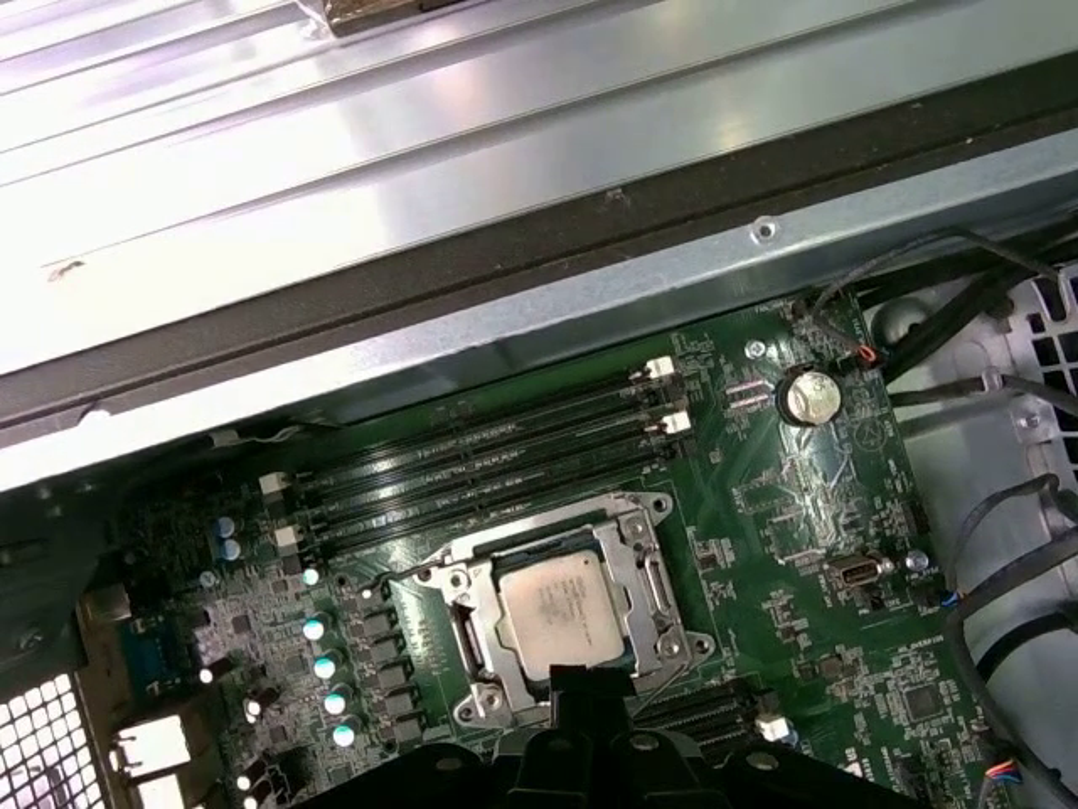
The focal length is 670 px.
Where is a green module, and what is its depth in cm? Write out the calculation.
Location: (391, 573)
Opposite edges: (226, 724), (930, 539)
Size in the image = sqrt((930 - 226)**2 + (724 - 539)**2) = 728 px
Physical size ~ 28.1 cm
Depth = focal length * physical size / size in the image = 670 * 28.1 / 728 = 25.9 cm
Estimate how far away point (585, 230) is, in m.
0.108
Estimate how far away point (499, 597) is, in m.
0.249
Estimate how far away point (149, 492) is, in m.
0.260
